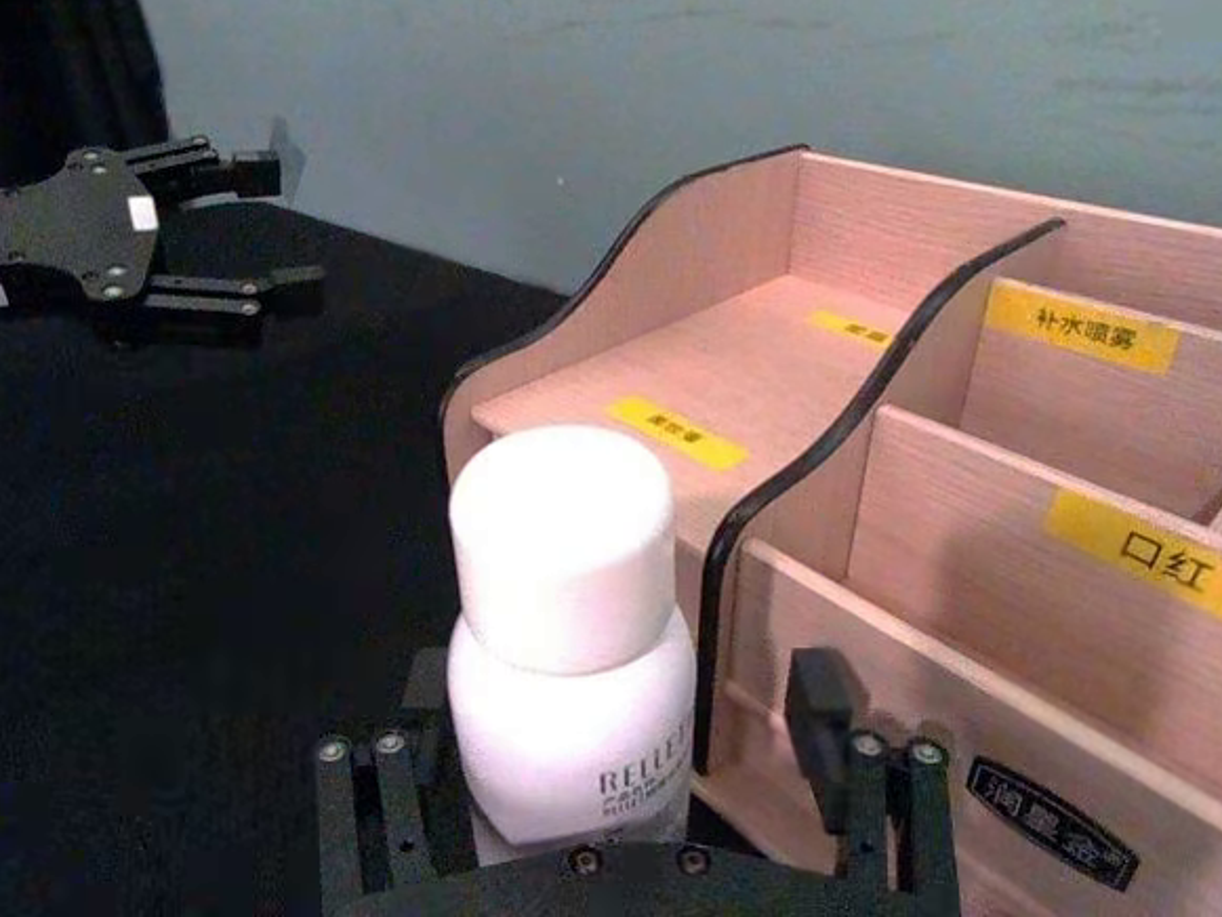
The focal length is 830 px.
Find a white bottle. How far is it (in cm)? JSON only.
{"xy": [573, 663], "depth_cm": 12.6}
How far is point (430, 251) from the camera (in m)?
0.66
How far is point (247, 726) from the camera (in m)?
0.27
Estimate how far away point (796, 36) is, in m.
0.40
